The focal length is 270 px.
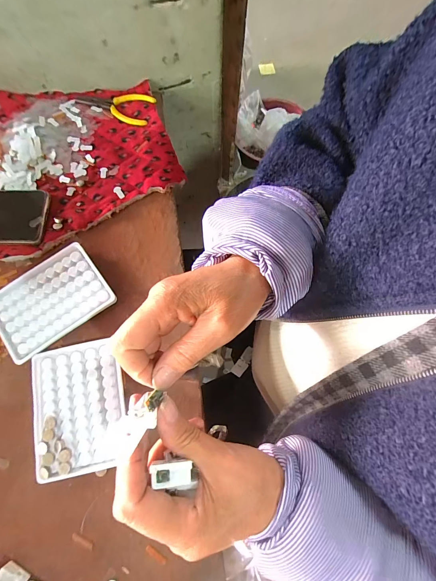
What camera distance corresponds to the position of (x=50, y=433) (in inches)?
10.58

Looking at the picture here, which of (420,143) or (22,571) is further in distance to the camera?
(22,571)

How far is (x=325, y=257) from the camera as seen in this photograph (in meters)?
0.228

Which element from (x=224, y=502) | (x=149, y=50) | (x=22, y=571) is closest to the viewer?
(x=224, y=502)

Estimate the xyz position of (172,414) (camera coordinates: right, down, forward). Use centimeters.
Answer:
(-3.1, 8.5, 17.8)

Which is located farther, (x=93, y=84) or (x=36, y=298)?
(x=93, y=84)

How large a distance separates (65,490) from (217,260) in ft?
0.889

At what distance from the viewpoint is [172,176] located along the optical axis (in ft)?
1.302

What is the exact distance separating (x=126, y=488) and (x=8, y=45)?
54.9 centimetres

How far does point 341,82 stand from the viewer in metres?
0.278

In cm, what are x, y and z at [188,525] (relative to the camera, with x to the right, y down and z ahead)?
(-1.8, 13.8, 14.9)

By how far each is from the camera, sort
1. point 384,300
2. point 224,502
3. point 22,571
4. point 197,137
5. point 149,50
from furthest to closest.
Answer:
1. point 197,137
2. point 149,50
3. point 22,571
4. point 384,300
5. point 224,502

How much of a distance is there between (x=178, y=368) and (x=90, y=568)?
23.4cm

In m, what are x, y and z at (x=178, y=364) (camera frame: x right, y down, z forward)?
(-0.028, 0.052, 0.185)

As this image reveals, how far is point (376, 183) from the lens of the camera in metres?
0.191

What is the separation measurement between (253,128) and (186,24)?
1043 mm

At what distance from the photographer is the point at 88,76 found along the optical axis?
0.441 metres

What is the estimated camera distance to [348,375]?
232mm

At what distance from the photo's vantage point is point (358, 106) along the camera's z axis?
0.835 ft

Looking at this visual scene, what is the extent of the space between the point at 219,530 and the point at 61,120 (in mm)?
539

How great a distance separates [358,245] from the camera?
8.19 inches

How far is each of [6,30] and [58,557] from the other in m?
0.612

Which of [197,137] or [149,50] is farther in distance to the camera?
[197,137]
